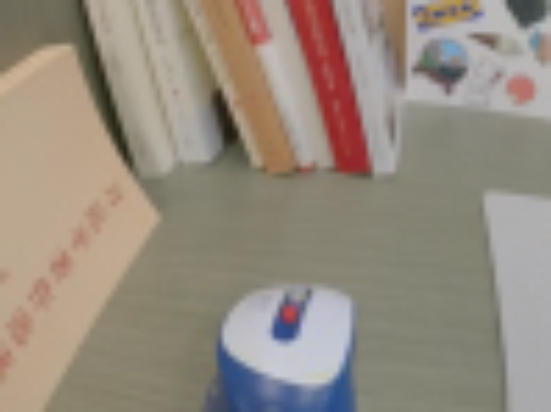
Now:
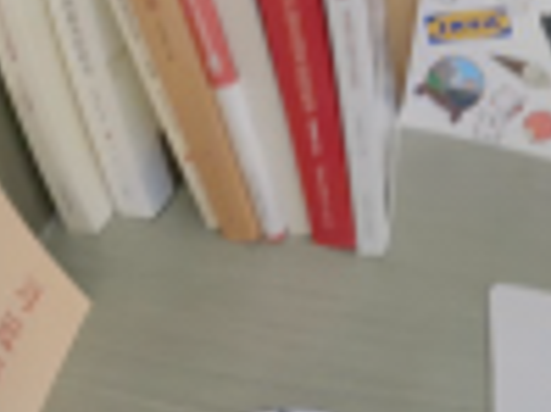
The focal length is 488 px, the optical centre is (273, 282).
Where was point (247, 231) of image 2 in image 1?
[284, 162]
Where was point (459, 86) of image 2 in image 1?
[447, 62]
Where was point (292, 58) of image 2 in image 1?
[307, 18]
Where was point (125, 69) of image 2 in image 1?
[188, 43]
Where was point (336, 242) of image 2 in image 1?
[355, 168]
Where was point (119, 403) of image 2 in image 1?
[184, 276]
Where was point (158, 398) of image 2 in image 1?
[216, 270]
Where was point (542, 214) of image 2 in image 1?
[527, 151]
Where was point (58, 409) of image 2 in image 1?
[132, 285]
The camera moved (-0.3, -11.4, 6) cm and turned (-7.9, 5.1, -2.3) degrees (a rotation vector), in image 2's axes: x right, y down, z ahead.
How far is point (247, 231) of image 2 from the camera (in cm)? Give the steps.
Same point in image 1: (284, 162)
Lens distortion: small
With the camera's turn undone = (284, 162) rotated by (7.9, -5.1, 2.3) degrees = (246, 87)
Parallax in y = 87 - 231 = -144 px
Pixels from centre = 87 - 282 = -195 px
Depth = (focal length · move down - pixels from centre · move ahead) / parallax = (488 · (-11.4) - (-195) · 6) / (-144) = (-5563.2 - (-1170)) / (-144) = -4393.2 / (-144) = 30.5 cm
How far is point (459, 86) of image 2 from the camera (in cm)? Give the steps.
Same point in image 1: (447, 62)
Lens distortion: too large to triangulate
Depth by eye ≈ 35.9 cm
